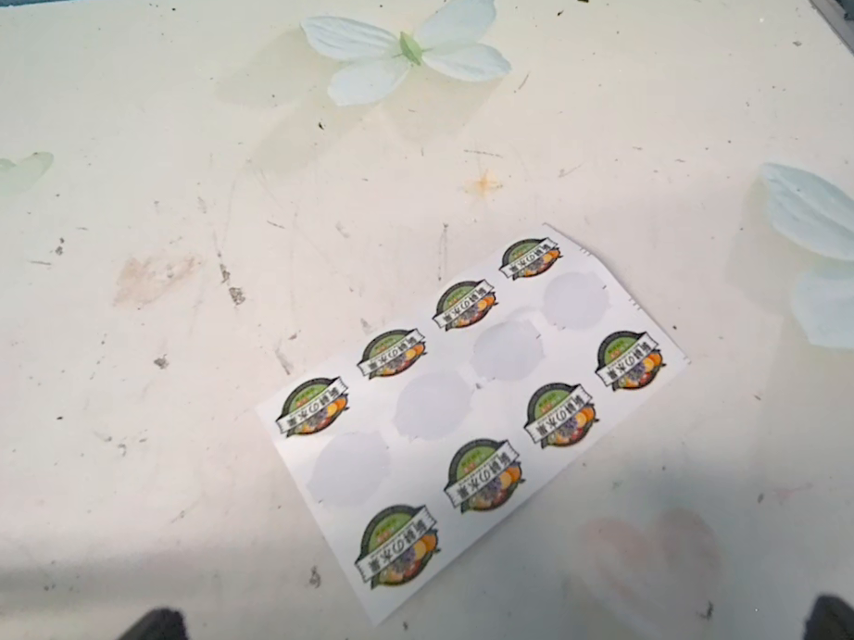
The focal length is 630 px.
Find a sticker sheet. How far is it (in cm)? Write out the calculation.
Location: (474, 416)
Edges: (314, 517), (622, 283)
Size in the image = √((622 − 314)² + (517 − 283)²) = 387 px
Real size ≈ 12.4 cm
Distance from the camera = focal length × real size / size in the image = 630 × 12.4 / 387 = 20.2 cm
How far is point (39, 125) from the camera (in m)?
0.302
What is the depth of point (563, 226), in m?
0.243
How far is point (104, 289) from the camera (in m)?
0.235
